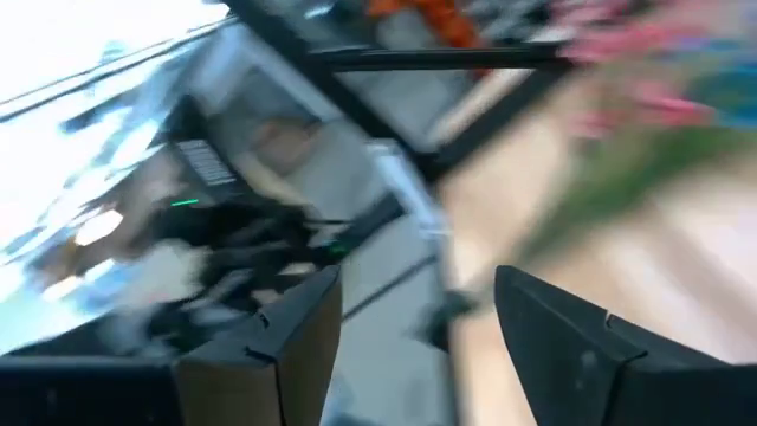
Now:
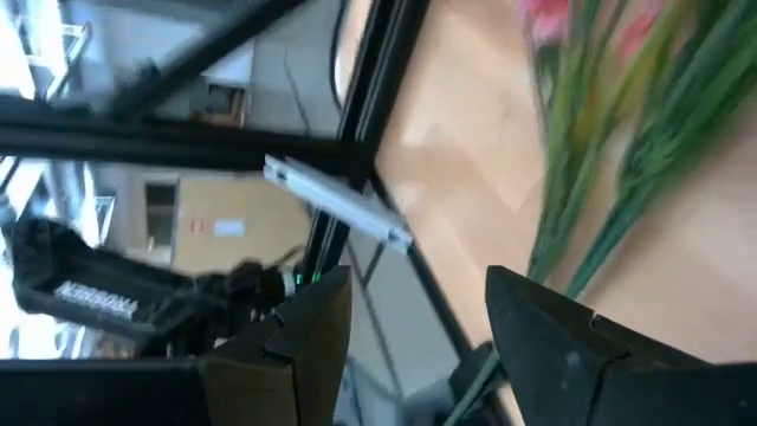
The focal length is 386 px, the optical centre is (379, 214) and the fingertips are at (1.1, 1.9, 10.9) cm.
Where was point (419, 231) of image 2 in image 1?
[458, 232]
